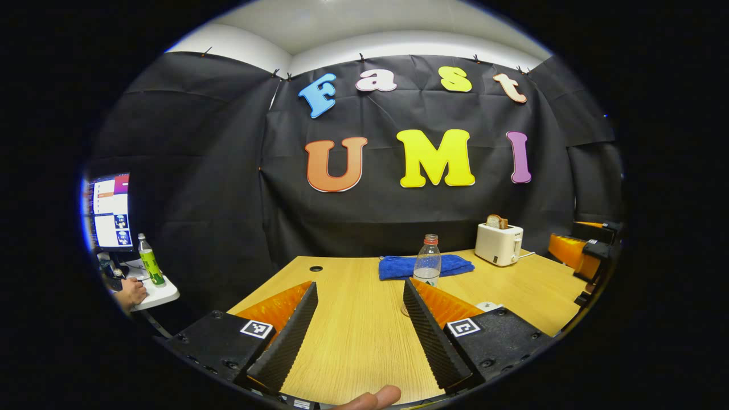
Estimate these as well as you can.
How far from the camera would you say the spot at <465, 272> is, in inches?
Depth: 20 in.
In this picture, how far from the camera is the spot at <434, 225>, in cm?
Its depth is about 71 cm.
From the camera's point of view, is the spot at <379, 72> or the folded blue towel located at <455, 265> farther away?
The spot at <379, 72>, I'd say.
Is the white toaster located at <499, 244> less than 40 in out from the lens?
yes
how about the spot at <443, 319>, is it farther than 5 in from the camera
no
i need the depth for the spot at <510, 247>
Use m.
I'd say 0.46 m.
